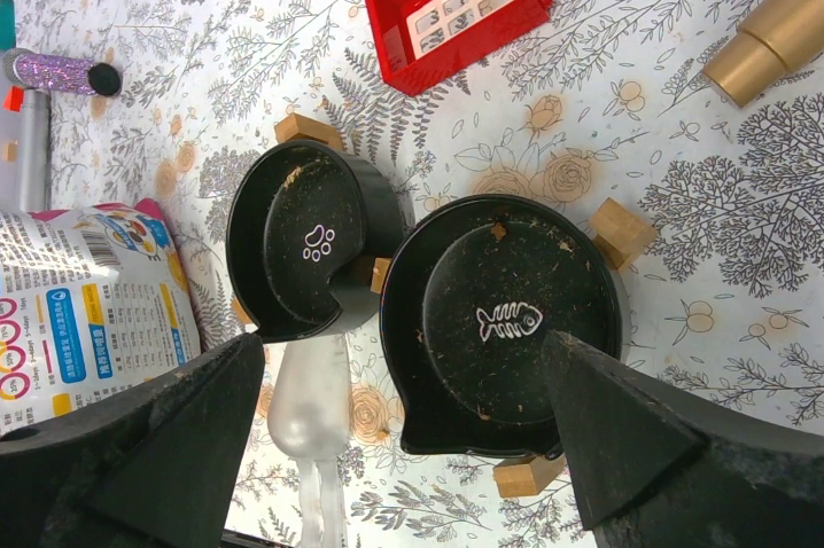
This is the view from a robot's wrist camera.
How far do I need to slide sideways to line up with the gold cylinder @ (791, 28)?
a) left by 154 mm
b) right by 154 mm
b
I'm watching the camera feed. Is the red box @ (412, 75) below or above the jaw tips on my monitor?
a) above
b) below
a
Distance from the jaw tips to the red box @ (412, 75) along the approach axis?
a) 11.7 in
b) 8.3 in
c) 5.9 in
b
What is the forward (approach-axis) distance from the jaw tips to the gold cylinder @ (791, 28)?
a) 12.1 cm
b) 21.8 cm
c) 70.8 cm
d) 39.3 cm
a
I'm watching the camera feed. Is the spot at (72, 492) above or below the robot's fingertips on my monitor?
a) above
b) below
b
